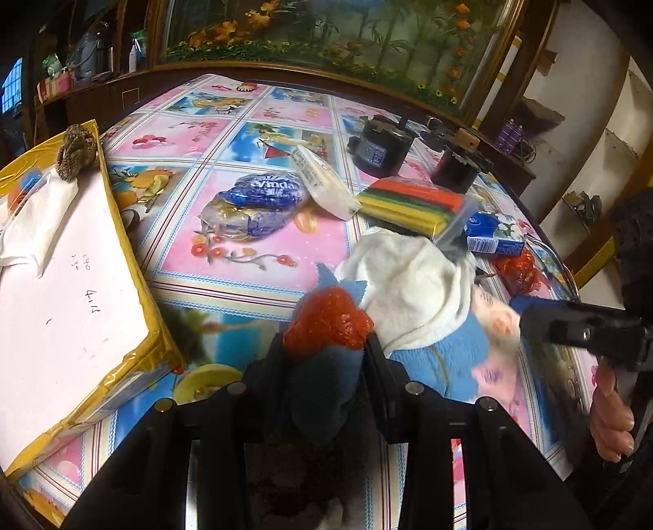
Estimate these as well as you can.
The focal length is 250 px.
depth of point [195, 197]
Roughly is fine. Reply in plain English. I'd estimate 7 inches.
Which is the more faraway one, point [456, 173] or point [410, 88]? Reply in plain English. That would be point [410, 88].
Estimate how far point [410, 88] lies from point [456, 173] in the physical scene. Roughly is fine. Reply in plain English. Roughly 47 inches in a straight line.
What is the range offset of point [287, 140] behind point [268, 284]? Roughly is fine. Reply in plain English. Point [287, 140] sits 5 inches further back.
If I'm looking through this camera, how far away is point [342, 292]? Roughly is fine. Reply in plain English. Approximately 4 inches.
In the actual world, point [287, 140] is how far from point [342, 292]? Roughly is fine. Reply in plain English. Straight line: 10 inches.
